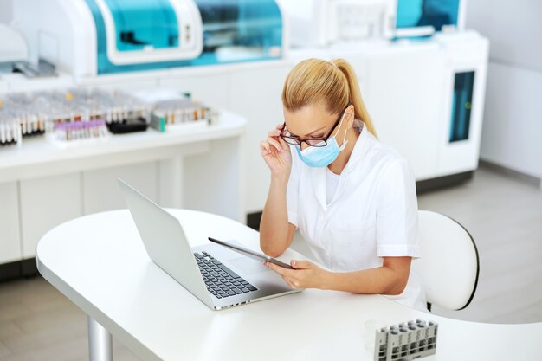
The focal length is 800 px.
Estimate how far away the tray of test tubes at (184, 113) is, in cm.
341.0
